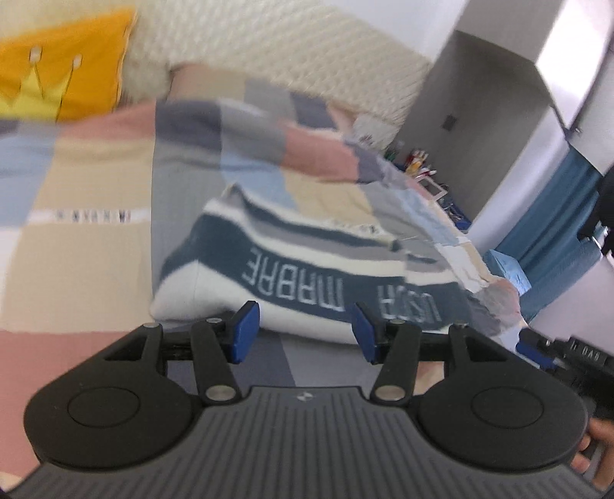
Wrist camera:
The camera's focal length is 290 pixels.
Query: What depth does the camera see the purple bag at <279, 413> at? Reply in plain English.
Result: I don't see the purple bag anywhere in the frame.
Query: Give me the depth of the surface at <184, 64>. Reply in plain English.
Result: I'd say 71.5 centimeters.
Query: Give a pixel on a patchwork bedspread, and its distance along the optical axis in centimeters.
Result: <77, 250>, 36.1 centimeters
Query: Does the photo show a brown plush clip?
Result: no
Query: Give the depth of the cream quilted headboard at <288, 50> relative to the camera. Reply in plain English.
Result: The camera is 81.5 centimeters from the cream quilted headboard at <288, 50>.
